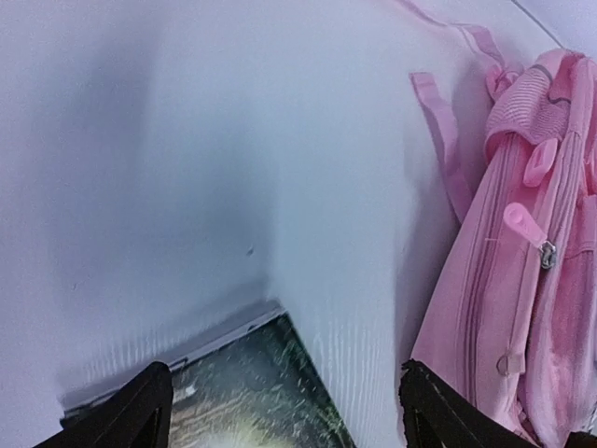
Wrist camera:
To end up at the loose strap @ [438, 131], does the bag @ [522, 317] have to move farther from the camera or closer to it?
farther
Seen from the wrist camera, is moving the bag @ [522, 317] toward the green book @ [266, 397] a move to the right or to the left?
left
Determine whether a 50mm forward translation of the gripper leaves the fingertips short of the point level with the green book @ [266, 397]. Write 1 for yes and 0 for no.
0
